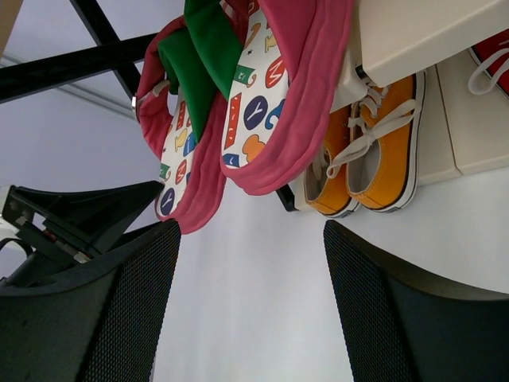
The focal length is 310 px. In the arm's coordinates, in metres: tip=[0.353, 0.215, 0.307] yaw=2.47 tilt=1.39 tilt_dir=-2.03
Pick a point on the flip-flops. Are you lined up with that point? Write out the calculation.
Flip-flops: pixel (278, 103)
Going straight down, the gripper lands at: (463, 283)
Offset right in the image ~ 0.002 m
Offset up in the image ~ 0.084 m
Image right, in the arm's axes = (cos(yaw), sin(yaw)) = (cos(2.47), sin(2.47)) = (-0.783, 0.622)
Image up, in the arm's axes = (-sin(yaw), cos(yaw)) = (-0.622, -0.783)
Move = offset right * image right + offset up * image up = 0.002 * (-0.783, 0.622) + 0.084 * (-0.622, -0.783) = (-0.054, -0.065) m
Goal = tip + move = (0.353, 0.215) + (-0.054, -0.065) = (0.299, 0.150) m
Length of the move = sqrt((-0.054)**2 + (-0.065)**2) = 0.085 m
Lined up (within 0.02 m)? 0.085 >= 0.02, so no
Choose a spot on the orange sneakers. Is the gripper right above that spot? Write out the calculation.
Orange sneakers: pixel (374, 151)
Going straight down, the gripper lands at: (463, 283)
Offset right in the image ~ -0.037 m
Offset up in the image ~ 0.147 m
Image right, in the arm's axes = (cos(yaw), sin(yaw)) = (cos(2.47), sin(2.47)) = (-0.783, 0.622)
Image up, in the arm's axes = (-sin(yaw), cos(yaw)) = (-0.622, -0.783)
Move = offset right * image right + offset up * image up = -0.037 * (-0.783, 0.622) + 0.147 * (-0.622, -0.783) = (-0.062, -0.138) m
Goal = tip + move = (0.353, 0.215) + (-0.062, -0.138) = (0.291, 0.077) m
Length of the move = sqrt((-0.062)**2 + (-0.138)**2) = 0.151 m
Lined up (within 0.02 m)? 0.151 >= 0.02, so no
